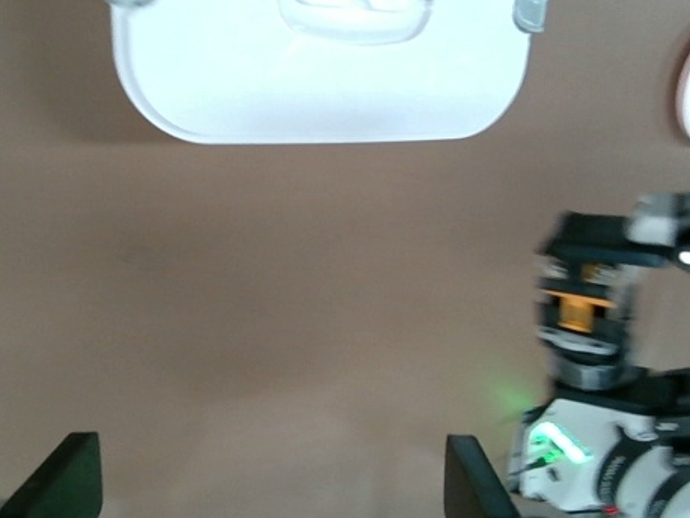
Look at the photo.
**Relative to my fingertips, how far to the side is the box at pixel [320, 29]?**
right by 1.8 centimetres

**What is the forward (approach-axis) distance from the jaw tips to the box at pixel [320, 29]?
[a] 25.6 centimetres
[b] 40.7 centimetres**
[a]

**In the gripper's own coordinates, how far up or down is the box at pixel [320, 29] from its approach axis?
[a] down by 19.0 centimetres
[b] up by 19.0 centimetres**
[b]

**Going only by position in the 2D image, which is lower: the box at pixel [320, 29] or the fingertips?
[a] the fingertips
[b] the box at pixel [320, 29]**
[a]

